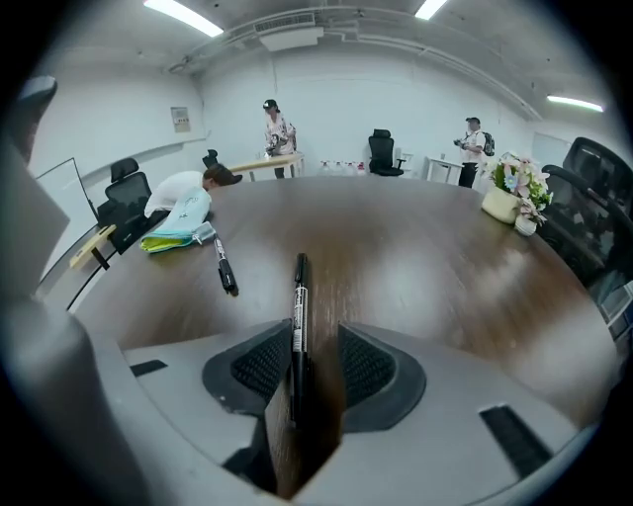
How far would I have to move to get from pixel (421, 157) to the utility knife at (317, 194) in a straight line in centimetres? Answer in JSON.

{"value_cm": null}

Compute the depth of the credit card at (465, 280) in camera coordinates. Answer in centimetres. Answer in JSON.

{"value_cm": null}

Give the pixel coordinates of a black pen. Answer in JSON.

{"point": [298, 297]}

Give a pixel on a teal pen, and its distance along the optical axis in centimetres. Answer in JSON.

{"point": null, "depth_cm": null}

